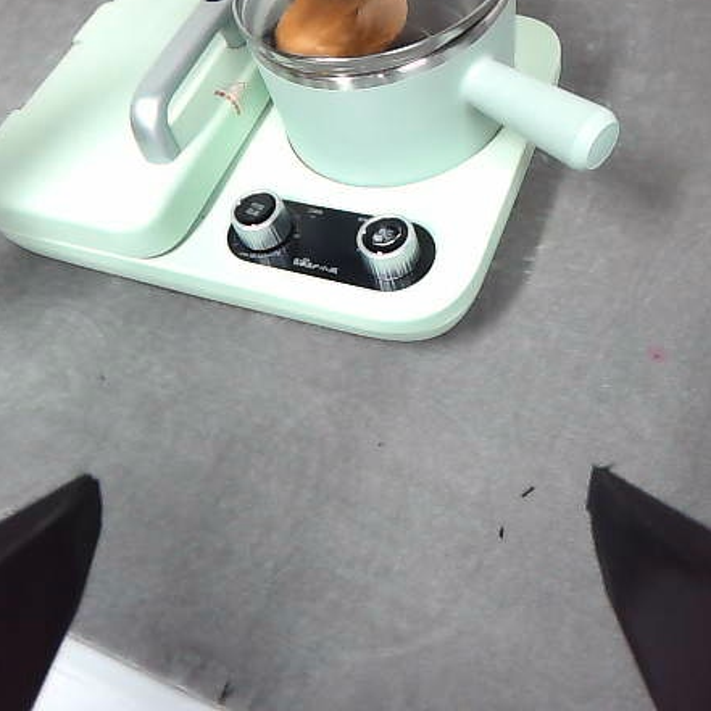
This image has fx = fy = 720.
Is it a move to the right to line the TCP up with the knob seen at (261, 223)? Nope.
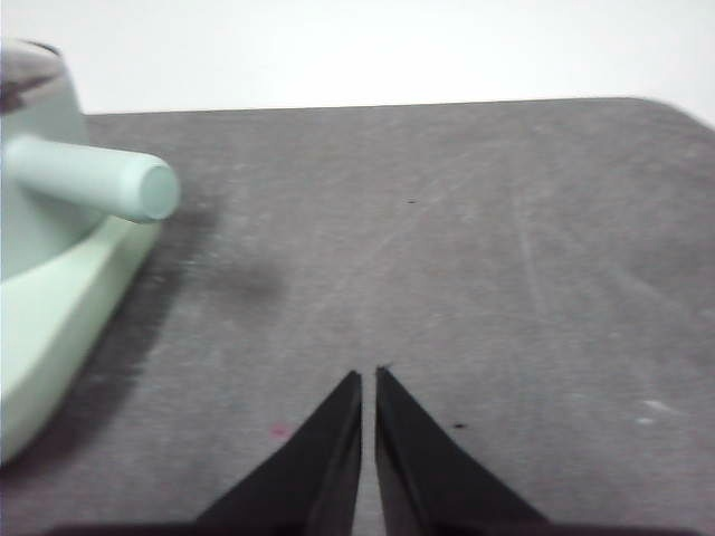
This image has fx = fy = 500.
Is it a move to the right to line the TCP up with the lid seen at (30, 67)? Nope.
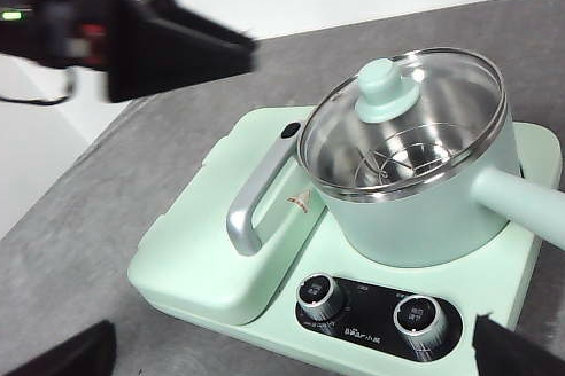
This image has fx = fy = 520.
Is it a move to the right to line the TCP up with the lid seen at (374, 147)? Yep.
